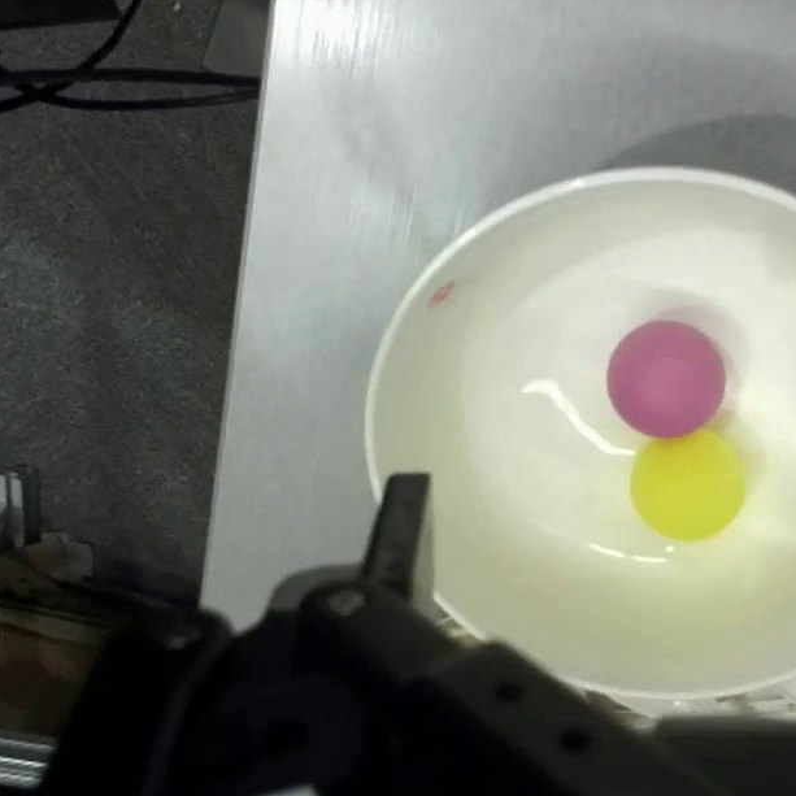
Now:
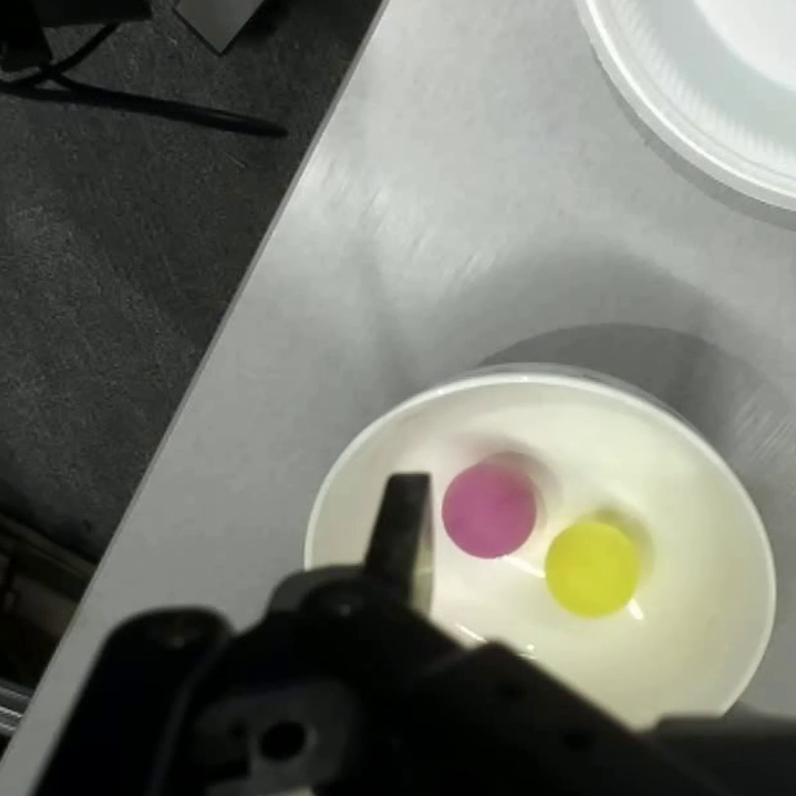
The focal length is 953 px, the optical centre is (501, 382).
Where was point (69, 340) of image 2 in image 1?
[199, 423]
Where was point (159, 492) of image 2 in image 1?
[233, 489]
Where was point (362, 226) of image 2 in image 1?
[349, 112]
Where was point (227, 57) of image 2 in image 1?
hidden
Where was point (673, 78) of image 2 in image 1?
out of view
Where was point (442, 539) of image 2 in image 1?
[539, 450]
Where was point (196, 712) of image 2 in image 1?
on the gripper
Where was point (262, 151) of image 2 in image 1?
hidden
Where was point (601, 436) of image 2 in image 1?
[688, 269]
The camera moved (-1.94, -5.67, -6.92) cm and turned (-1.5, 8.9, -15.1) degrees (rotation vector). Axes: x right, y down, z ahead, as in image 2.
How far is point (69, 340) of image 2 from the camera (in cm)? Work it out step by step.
In image 1: (199, 423)
Lens distortion: small
Without the rotation = (199, 423) rotated by (1.5, -8.9, 15.1) degrees = (31, 295)
Shift in y = 295 - 340 = -45 px
Pixels from centre = 295 - 382 = -87 px
Depth = (focal length * move down - pixels from centre * move ahead) / shift = (953 * (-5.67) - (-87) * (-6.92)) / (-45) = (-5403.51 - 602.04) / (-45) = -6005.55 / (-45) = 133.5 cm
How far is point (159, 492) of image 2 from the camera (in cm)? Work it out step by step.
In image 1: (233, 489)
Lens distortion: small
Without the rotation = (233, 489) rotated by (1.5, -8.9, 15.1) degrees = (50, 372)
Shift in y = 372 - 492 = -120 px
Pixels from centre = 372 - 382 = -10 px
Depth = (focal length * move down - pixels from centre * move ahead) / shift = (953 * (-5.67) - (-10) * (-6.92)) / (-120) = (-5403.51 - 69.2) / (-120) = -5472.71 / (-120) = 45.6 cm
